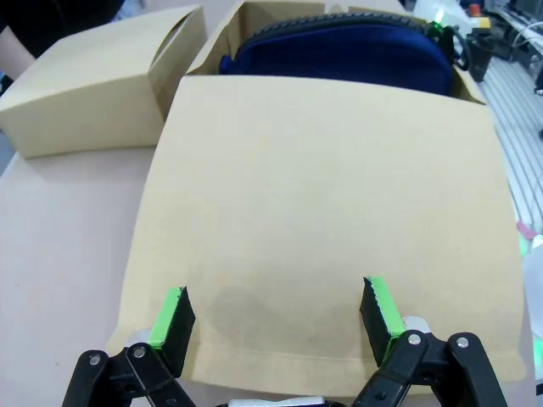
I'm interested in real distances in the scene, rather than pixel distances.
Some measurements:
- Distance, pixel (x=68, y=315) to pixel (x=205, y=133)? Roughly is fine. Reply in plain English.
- 0.18 meters
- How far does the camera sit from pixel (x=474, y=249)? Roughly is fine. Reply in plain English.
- Maybe 0.15 meters.
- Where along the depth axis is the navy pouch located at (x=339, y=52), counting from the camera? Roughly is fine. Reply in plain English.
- Depth: 0.23 meters.
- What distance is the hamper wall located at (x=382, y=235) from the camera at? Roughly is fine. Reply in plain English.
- I don't see the hamper wall anywhere in the frame.
